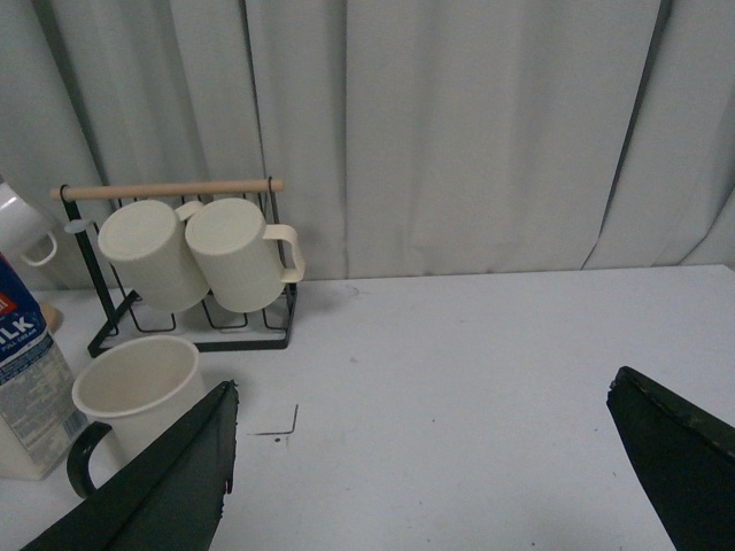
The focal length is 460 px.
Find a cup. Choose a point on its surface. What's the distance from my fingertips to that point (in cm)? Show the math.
Where the fingertips would meet: at (403, 383), depth ≈ 10.0 cm
Cup: at (231, 240), depth ≈ 42.0 cm
Forward = object depth - fingertip depth = 42.0 - 10.0 = 32.0 cm
Right of the fingertips ≈ -13.3 cm
Down from the fingertips ≈ -6.0 cm
Total distance = √(forward² + right² + down²) = √(32.0² + (-13.3)² + (-6.0)²) = 35.2 cm
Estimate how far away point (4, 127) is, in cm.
49.0
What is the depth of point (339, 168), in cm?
53.9
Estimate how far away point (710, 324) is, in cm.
54.4
